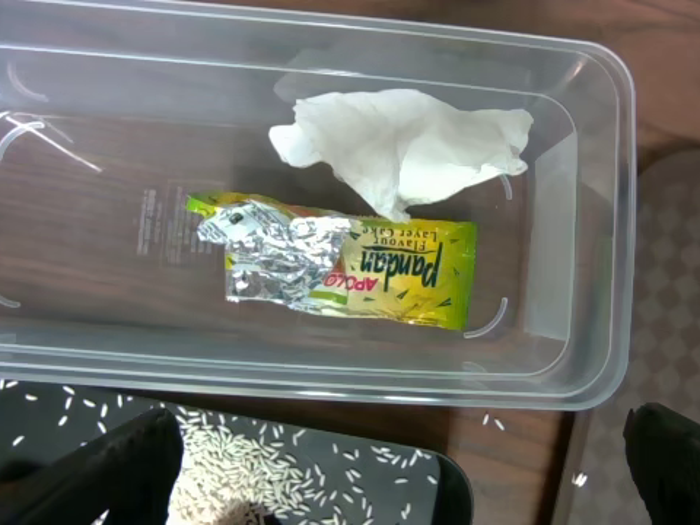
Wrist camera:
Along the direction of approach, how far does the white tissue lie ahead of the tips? 13.7 cm or so.
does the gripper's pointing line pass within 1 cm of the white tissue no
